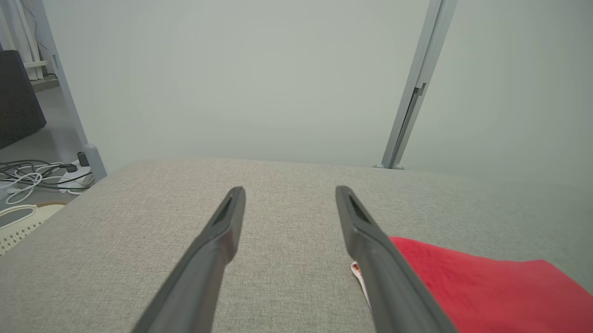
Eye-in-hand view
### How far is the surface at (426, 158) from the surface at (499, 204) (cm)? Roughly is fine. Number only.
43

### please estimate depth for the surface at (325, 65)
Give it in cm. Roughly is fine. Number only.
61

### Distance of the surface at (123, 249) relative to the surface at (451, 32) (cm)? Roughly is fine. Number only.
82

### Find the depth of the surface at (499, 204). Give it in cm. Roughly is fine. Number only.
36

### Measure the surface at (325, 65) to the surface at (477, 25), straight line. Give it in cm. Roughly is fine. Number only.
41

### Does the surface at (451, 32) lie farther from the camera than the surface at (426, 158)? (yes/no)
No.

